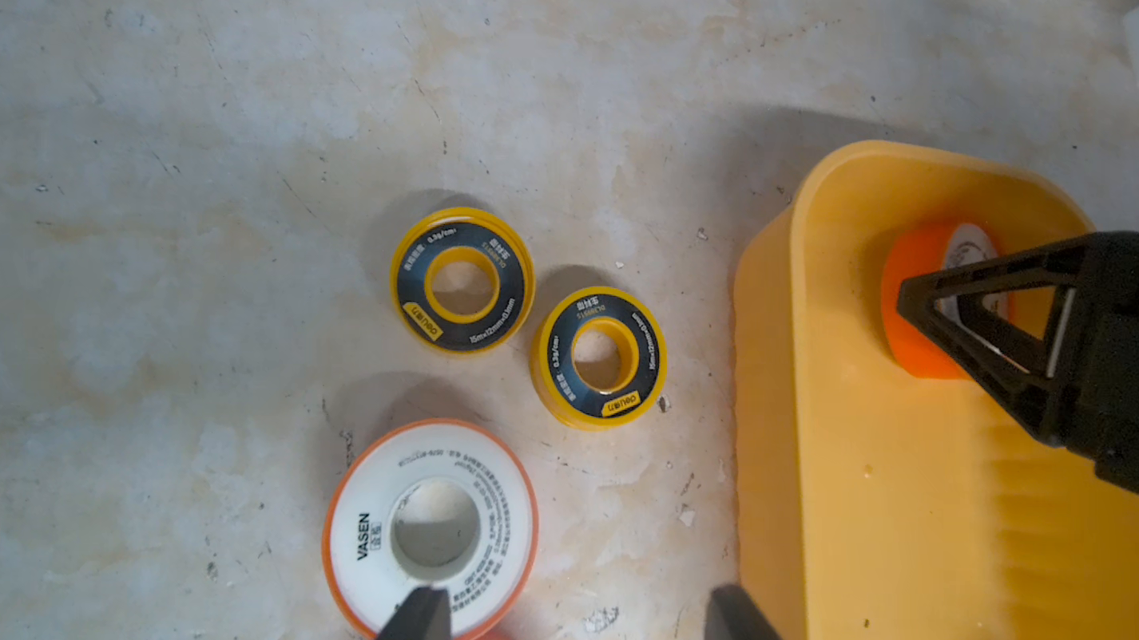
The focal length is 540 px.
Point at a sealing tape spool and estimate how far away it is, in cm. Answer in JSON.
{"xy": [432, 511], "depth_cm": 20.9}
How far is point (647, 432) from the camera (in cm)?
23.5
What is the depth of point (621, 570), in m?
0.221
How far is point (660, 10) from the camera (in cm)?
28.2
